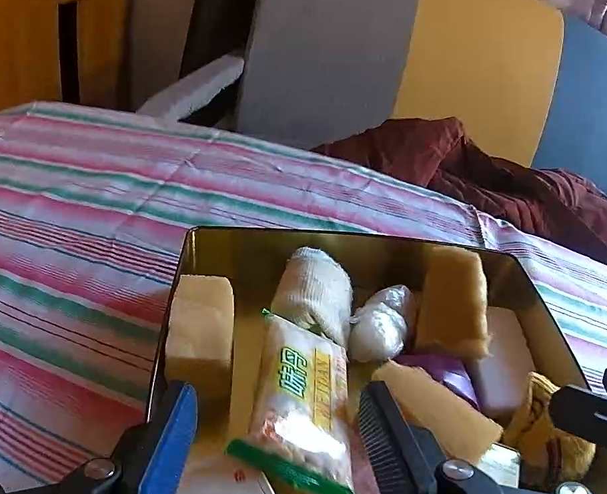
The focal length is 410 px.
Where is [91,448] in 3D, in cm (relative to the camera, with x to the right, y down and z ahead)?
(-12.3, 11.6, 19.4)

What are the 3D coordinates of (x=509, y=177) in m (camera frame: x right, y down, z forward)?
(0.329, -0.115, 0.591)

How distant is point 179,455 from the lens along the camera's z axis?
0.281 feet

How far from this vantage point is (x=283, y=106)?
0.969m

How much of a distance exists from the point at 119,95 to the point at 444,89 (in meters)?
1.025

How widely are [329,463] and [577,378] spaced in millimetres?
196

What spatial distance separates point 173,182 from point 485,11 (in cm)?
84.5

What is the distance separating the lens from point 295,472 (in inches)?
6.06

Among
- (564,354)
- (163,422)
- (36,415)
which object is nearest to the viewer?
(163,422)

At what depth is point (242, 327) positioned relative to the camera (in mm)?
286

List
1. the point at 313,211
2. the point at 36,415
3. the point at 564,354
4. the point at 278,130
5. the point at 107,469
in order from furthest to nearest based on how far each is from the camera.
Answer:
the point at 278,130 > the point at 313,211 > the point at 564,354 > the point at 36,415 > the point at 107,469

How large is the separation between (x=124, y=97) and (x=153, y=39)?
0.227 m

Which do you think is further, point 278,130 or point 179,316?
point 278,130

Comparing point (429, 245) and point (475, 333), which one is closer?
point (475, 333)

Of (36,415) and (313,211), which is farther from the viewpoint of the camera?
(313,211)

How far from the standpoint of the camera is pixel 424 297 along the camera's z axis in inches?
10.94

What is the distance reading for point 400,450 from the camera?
84mm

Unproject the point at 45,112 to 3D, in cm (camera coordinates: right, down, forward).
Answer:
(-40.8, -22.7, 54.1)

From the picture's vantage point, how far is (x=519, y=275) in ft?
1.027

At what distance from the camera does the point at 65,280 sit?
0.291 m

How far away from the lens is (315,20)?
0.871 metres

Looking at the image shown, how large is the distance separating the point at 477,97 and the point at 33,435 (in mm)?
1009

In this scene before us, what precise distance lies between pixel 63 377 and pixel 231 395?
0.115 metres
